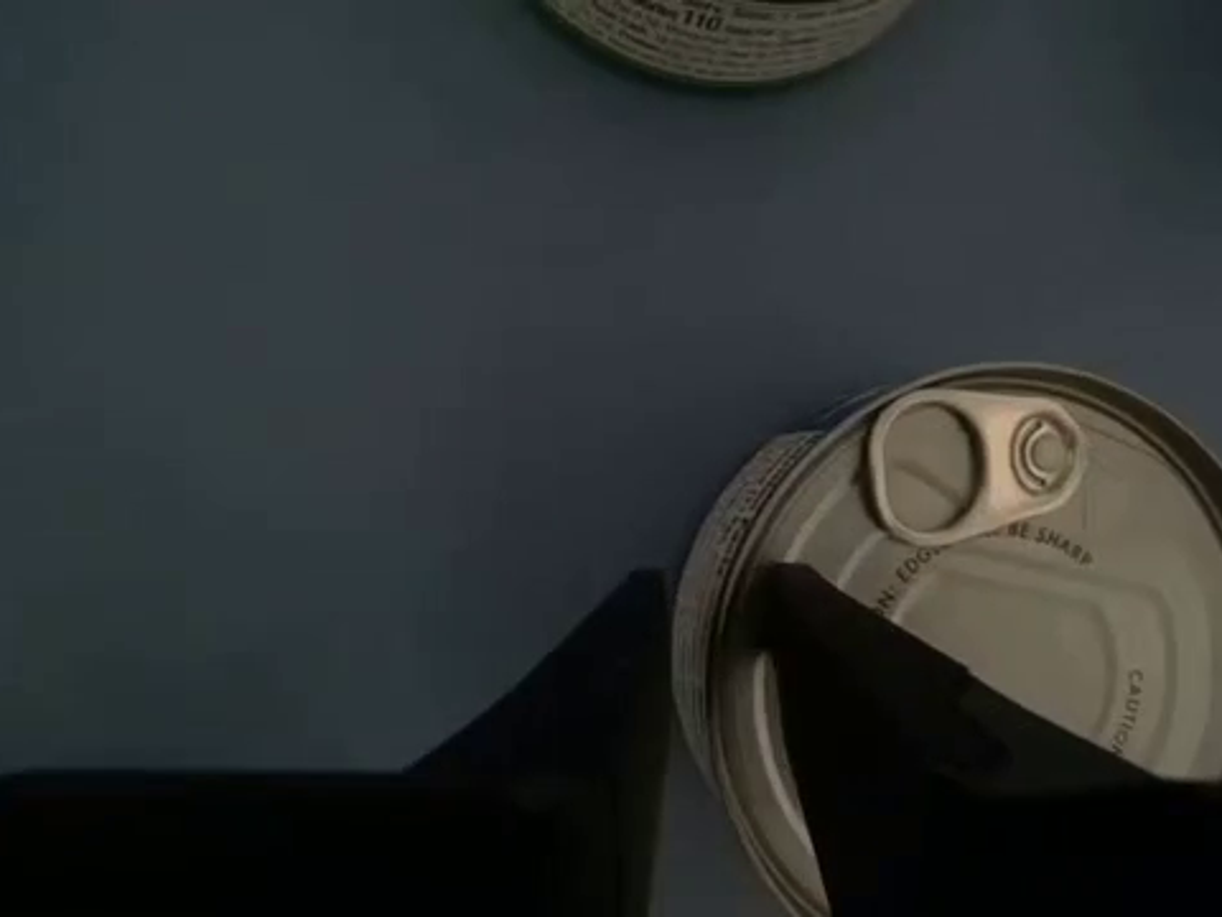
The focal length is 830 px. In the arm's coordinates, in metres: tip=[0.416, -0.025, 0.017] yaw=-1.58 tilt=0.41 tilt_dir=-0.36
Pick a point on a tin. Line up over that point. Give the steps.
Tin: pixel (1106, 602)
Spot straight below the gripper: (721, 604)
Offset right in the image ≈ 0.053 m
Offset up in the image ≈ -0.001 m
Image right, in the arm's axes = (cos(yaw), sin(yaw)) = (cos(-1.58), sin(-1.58)) = (-0.009, -1.000)
Image up, in the arm's axes = (-sin(yaw), cos(yaw)) = (1.000, -0.009)
Move = offset right × image right + offset up × image up = 0.053 × (-0.009, -1.000) + (-0.001) × (1.000, -0.009) = (-0.001, -0.053) m
Goal = tip + move = (0.416, -0.025) + (-0.001, -0.053) = (0.415, -0.078) m
Distance to move = √((-0.001)² + (-0.053)²) = 0.053 m
Lined up before moving (within 0.02 m)? 0.053 ≥ 0.02, so no
